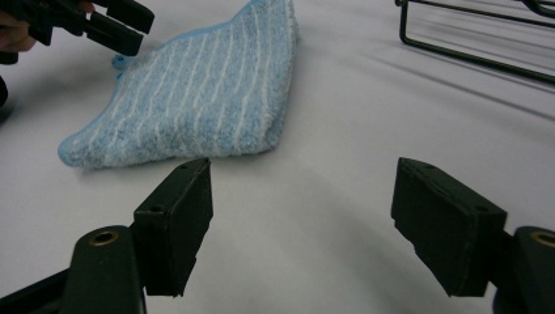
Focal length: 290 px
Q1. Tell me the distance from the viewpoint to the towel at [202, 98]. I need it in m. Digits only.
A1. 0.209

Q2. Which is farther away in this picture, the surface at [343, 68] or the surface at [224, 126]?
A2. surface at [343, 68]

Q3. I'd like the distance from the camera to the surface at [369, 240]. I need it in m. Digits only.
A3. 0.137

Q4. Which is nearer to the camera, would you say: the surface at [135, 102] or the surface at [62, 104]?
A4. surface at [135, 102]

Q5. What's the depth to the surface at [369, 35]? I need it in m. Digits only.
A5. 0.230

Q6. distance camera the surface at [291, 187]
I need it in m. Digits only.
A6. 0.164

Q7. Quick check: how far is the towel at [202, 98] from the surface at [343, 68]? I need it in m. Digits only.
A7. 0.108

